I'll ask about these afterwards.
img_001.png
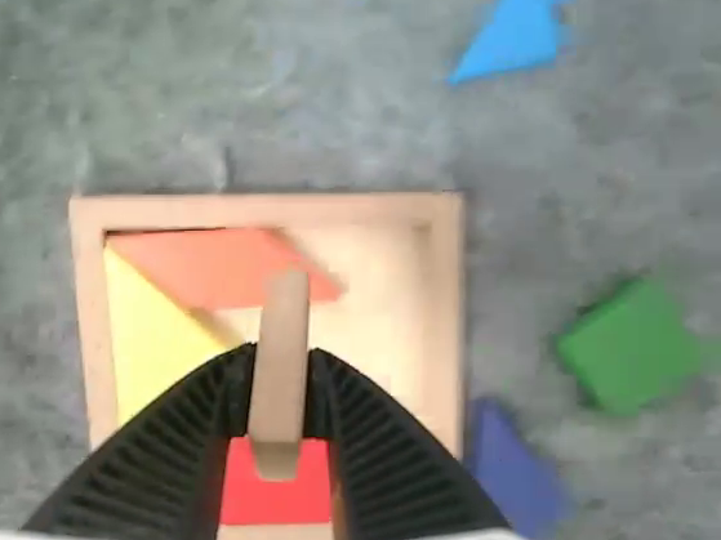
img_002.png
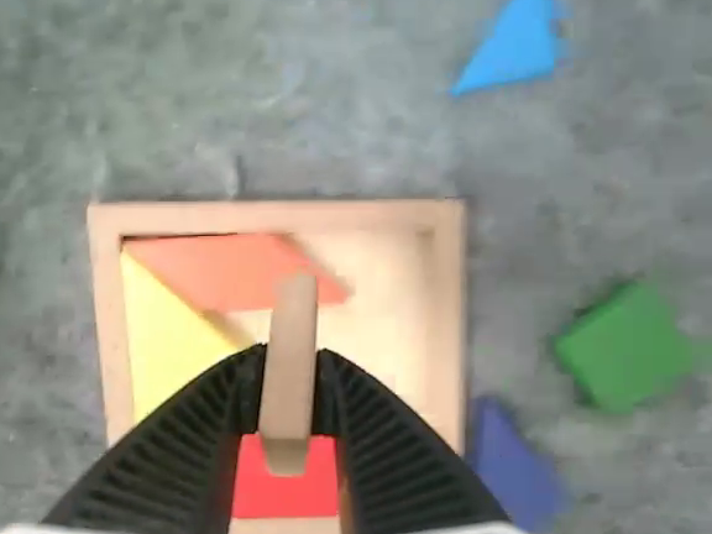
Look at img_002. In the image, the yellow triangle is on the left.
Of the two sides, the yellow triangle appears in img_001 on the left.
